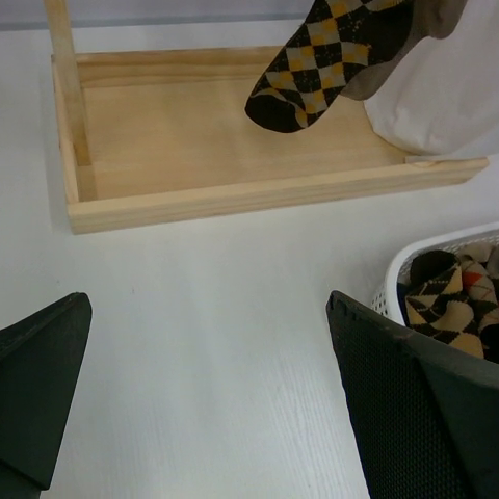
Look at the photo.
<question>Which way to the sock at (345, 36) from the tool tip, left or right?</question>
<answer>Looks like right.</answer>
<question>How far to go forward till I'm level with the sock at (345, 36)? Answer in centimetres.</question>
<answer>About 29.0 cm, forward only.</answer>
